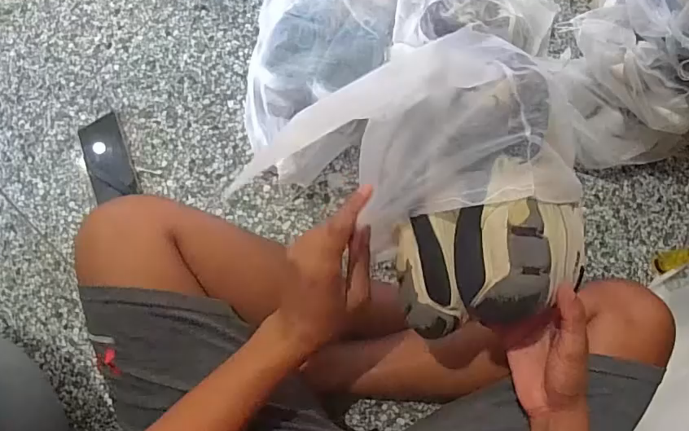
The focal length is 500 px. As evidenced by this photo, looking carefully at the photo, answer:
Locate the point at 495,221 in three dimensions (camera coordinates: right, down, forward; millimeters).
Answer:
(116, 3, 371)

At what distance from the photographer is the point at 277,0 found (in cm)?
74.9

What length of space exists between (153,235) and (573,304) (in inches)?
16.08

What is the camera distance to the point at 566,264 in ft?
1.185

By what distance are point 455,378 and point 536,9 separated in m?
0.611

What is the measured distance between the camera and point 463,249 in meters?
0.390

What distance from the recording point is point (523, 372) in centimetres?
41.4

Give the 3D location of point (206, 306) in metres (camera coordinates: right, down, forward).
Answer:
(-0.145, 0.092, 0.502)

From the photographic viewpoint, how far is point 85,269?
49.3 centimetres

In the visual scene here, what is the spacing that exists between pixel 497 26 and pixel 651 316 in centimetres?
46.0

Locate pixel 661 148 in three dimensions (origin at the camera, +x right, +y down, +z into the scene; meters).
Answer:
(0.559, -0.139, 0.758)

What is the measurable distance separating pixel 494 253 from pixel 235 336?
28.4 centimetres

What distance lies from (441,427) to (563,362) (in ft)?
0.726

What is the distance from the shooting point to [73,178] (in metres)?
0.733

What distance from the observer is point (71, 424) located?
63.5cm

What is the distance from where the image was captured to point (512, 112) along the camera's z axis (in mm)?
375

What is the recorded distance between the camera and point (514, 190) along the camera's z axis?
363 mm
